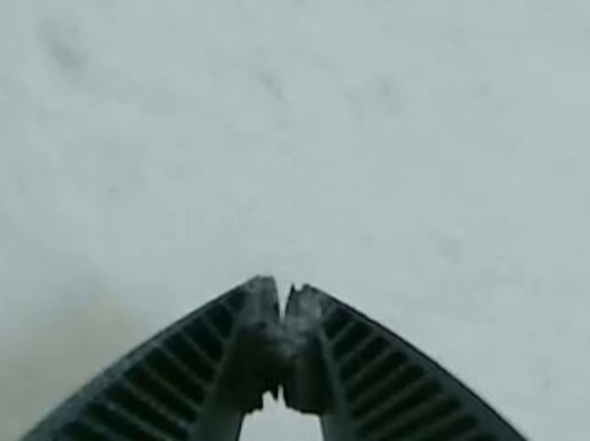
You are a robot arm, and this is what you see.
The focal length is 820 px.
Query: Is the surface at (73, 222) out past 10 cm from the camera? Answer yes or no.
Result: Yes
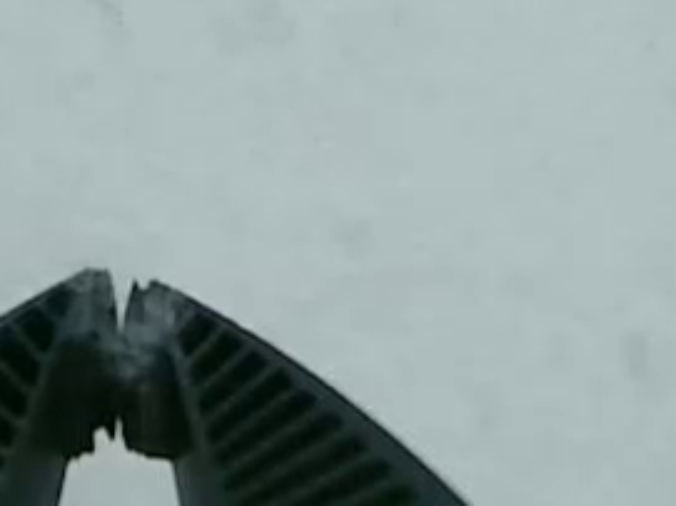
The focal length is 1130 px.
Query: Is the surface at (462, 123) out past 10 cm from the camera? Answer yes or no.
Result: Yes
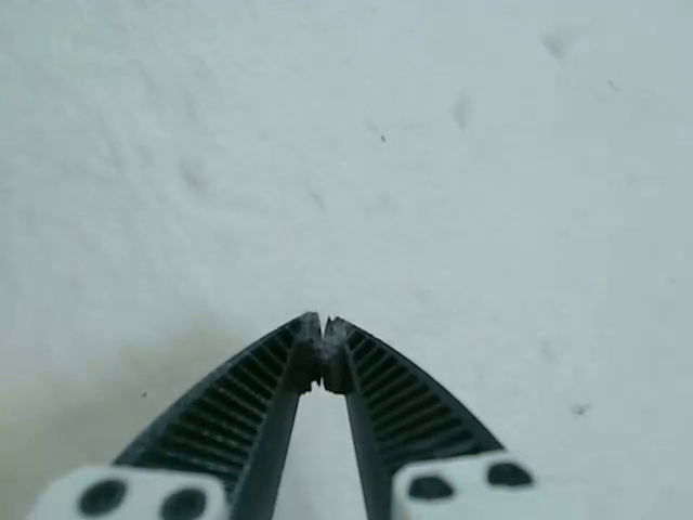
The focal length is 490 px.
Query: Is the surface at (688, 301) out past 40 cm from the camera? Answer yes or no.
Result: No
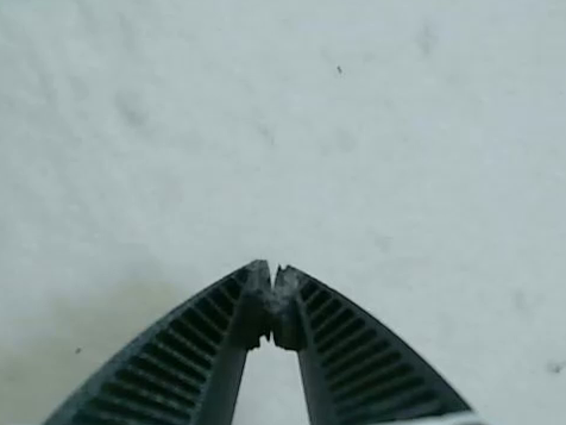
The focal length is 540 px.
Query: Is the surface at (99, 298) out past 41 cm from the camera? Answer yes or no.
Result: No
